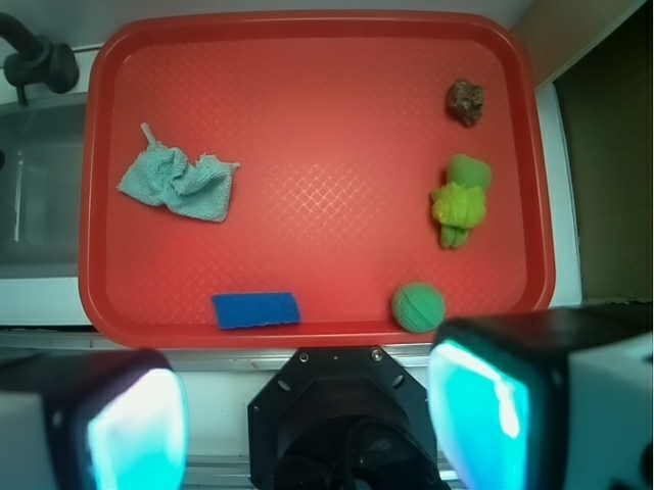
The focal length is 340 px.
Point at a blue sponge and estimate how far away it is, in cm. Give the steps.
Position in the image: (254, 308)
Endpoints: (216, 312), (299, 309)
Size in pixels = sqrt((299 - 216)^2 + (312 - 309)^2) = 83 px
Actual size: about 7.0 cm
Distance from the camera = focal length * actual size / size in pixels = 340 * 7.0 / 83 = 28.7 cm
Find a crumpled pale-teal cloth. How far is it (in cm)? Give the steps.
Position in the image: (180, 185)
Endpoints: (135, 160), (229, 197)
Size in pixels = sqrt((229 - 135)^2 + (197 - 160)^2) = 101 px
Actual size: about 9.4 cm
Distance from the camera = focal length * actual size / size in pixels = 340 * 9.4 / 101 = 31.6 cm
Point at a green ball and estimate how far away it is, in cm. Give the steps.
Position in the image: (418, 306)
Endpoints: (400, 325), (435, 290)
Size in pixels = sqrt((435 - 400)^2 + (325 - 290)^2) = 49 px
Actual size: about 4.0 cm
Distance from the camera = focal length * actual size / size in pixels = 340 * 4.0 / 49 = 27.8 cm
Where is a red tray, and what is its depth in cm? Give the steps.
Position in the image: (307, 41)
Endpoints: (83, 184), (544, 175)
Size in pixels = sqrt((544 - 83)^2 + (184 - 175)^2) = 461 px
Actual size: about 41.4 cm
Distance from the camera = focal length * actual size / size in pixels = 340 * 41.4 / 461 = 30.5 cm
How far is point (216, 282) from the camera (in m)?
0.30
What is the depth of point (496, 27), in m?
0.31
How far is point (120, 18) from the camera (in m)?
0.30
